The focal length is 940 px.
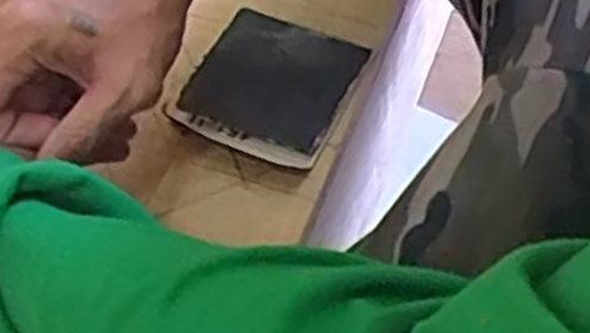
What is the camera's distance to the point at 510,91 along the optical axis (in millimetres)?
421

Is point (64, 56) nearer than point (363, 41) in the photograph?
Yes

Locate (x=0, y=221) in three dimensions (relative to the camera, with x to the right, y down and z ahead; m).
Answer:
(-0.115, 0.022, 0.374)

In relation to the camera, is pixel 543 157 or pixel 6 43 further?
pixel 6 43

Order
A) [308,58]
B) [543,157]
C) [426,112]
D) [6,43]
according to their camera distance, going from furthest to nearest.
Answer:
1. [426,112]
2. [308,58]
3. [6,43]
4. [543,157]

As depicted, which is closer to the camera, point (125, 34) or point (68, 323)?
point (68, 323)

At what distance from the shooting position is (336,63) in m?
0.587

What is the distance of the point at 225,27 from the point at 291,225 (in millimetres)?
152

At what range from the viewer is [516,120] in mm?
408

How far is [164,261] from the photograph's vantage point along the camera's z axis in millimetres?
330

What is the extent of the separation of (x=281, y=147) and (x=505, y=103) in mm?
174

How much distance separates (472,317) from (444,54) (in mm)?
648

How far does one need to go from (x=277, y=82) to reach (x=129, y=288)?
0.913 ft

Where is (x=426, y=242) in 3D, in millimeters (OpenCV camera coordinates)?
(55, 31, 388)

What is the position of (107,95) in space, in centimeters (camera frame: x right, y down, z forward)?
(-8.8, -3.3, 44.9)

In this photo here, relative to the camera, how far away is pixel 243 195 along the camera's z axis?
0.550 meters

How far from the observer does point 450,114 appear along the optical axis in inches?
33.04

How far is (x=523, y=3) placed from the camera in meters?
0.445

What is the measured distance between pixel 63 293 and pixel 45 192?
58mm

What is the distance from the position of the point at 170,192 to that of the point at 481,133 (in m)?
0.213

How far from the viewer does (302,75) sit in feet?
1.927

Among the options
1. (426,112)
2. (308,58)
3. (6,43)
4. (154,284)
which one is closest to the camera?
(154,284)

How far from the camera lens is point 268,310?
0.951ft
